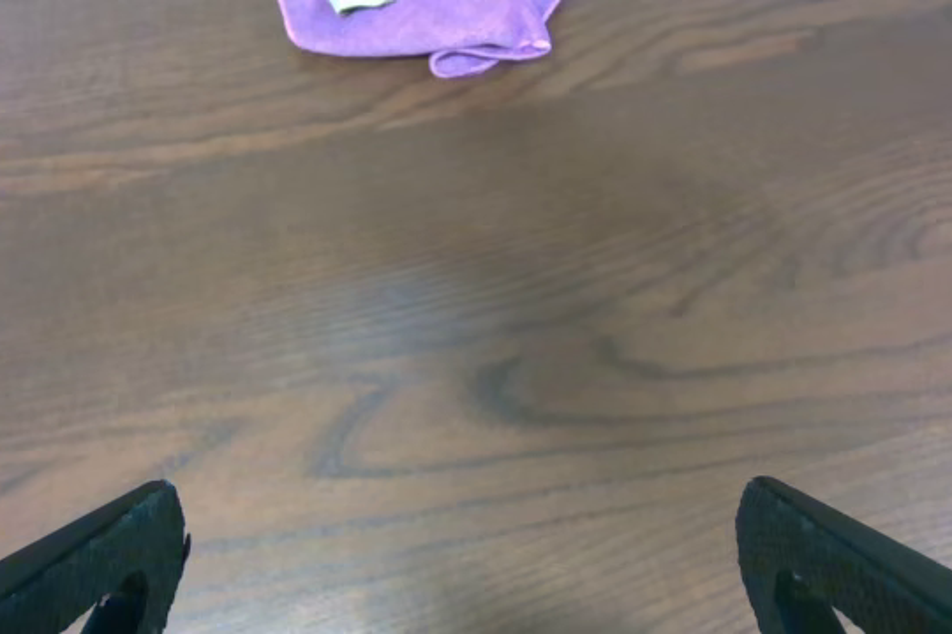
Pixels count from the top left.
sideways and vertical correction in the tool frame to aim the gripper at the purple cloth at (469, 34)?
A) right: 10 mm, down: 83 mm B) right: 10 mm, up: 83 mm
B
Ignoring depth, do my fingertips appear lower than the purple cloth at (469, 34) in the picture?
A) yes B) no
A
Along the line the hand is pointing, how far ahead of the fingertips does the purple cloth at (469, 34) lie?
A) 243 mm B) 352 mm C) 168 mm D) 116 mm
B
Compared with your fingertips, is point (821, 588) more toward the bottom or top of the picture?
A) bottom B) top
A
